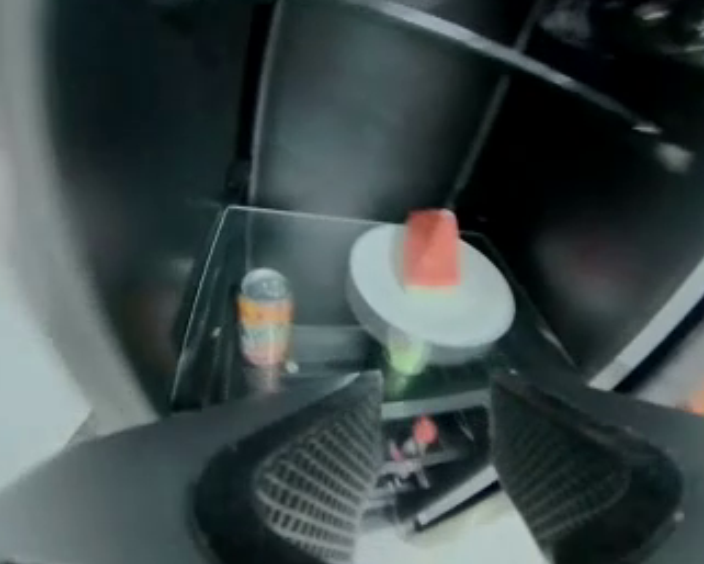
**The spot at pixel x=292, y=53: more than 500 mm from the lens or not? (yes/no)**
no

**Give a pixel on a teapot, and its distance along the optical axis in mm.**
There isn't a teapot in this view.

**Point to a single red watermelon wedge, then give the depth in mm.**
x=430, y=244, 256 mm

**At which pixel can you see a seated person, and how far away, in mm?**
I can't tell, because I don't see any seated person.

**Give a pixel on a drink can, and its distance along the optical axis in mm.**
x=264, y=314, 367 mm

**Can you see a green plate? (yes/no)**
no

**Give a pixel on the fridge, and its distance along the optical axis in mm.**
x=393, y=115, 347 mm

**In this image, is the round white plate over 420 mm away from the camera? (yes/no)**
no

